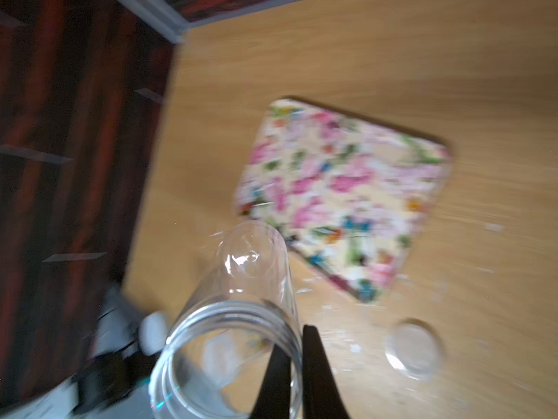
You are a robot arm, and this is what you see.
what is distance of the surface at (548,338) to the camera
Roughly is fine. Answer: From the viewpoint of this photo, the surface at (548,338) is 22 centimeters away.
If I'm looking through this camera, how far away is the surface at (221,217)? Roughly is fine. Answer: The surface at (221,217) lies at roughly 49 centimeters from the camera.
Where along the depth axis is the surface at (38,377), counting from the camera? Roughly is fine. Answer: Seen from the camera, the surface at (38,377) lies at a depth of 65 centimeters.
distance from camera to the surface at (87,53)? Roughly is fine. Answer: The distance from the camera to the surface at (87,53) is 57 centimeters.
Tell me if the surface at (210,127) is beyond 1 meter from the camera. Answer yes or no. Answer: no
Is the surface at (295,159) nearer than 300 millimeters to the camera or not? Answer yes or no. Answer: no
